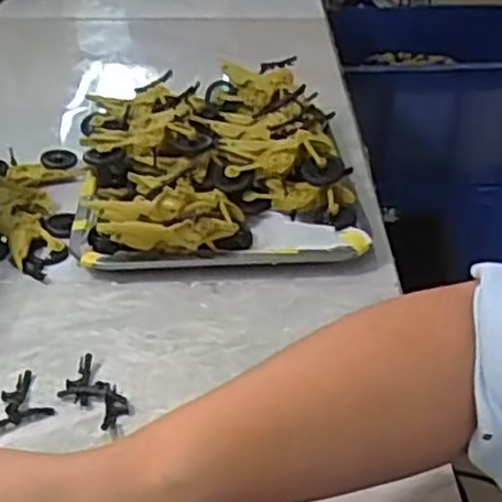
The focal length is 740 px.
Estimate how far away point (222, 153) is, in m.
0.700
